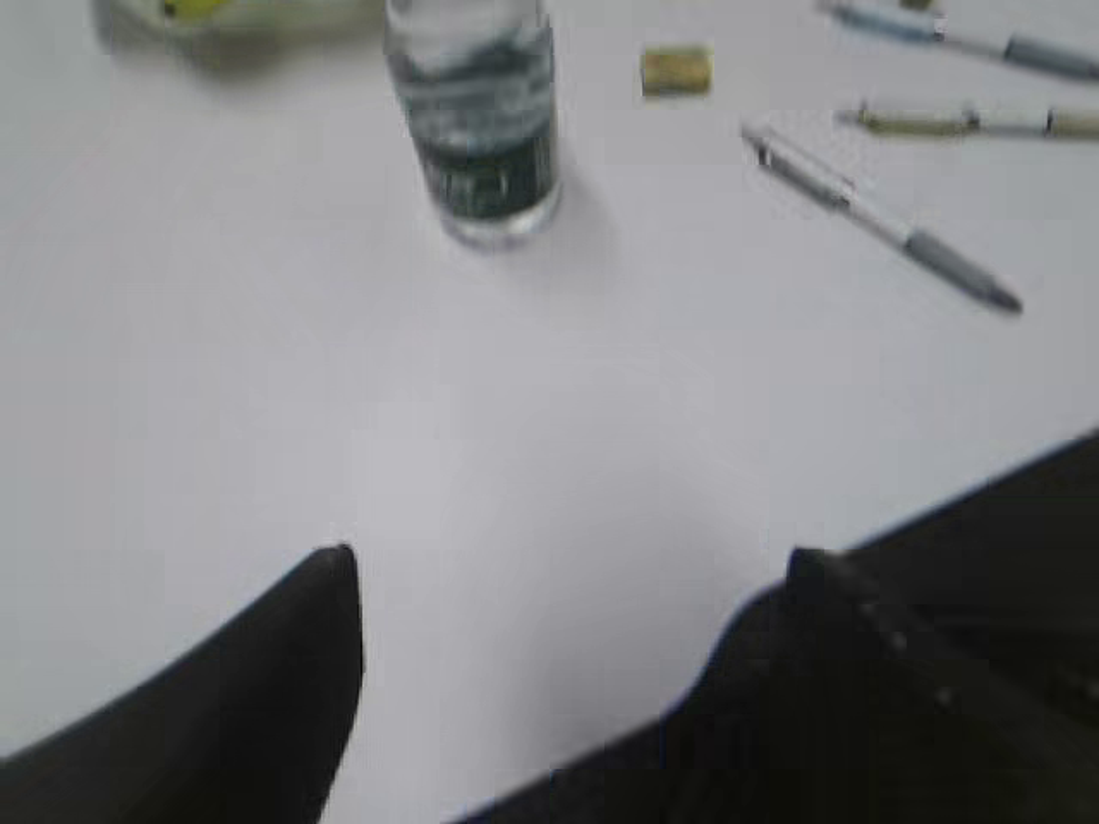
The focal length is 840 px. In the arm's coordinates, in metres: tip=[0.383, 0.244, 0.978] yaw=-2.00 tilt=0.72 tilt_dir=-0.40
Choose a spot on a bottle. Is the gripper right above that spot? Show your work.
Bottle: at (471, 60)
Going straight down, the gripper lands at: (573, 654)
Gap right in the picture ≈ -0.031 m
Gap up in the picture ≈ 0.174 m
Picture right, in the arm's axes = (cos(yaw), sin(yaw)) = (cos(-2.00), sin(-2.00)) = (-0.416, -0.909)
Picture up, in the arm's axes = (-sin(yaw), cos(yaw)) = (0.909, -0.416)
Move = gap right * picture right + gap up * picture up = -0.031 * (-0.416, -0.909) + 0.174 * (0.909, -0.416) = (0.171, -0.044) m
New position = tip + move = (0.383, 0.244) + (0.171, -0.044) = (0.554, 0.200) m
Distance to move = sqrt(0.171^2 + (-0.044)^2) = 0.177 m
Lined up (within 0.02 m)? 0.177 >= 0.02, so no
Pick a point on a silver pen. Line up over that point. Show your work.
Silver pen: at (777, 153)
Going straight down, the gripper lands at: (573, 654)
Gap right in the picture ≈ 0.097 m
Gap up in the picture ≈ 0.228 m
Picture right, in the arm's axes = (cos(yaw), sin(yaw)) = (cos(-2.00), sin(-2.00)) = (-0.416, -0.909)
Picture up, in the arm's axes = (-sin(yaw), cos(yaw)) = (0.909, -0.416)
Move = gap right * picture right + gap up * picture up = 0.097 * (-0.416, -0.909) + 0.228 * (0.909, -0.416) = (0.167, -0.183) m
New position = tip + move = (0.383, 0.244) + (0.167, -0.183) = (0.550, 0.061) m
Distance to move = sqrt(0.167^2 + (-0.183)^2) = 0.248 m
Lined up already (within 0.02 m)? 0.248 >= 0.02, so no
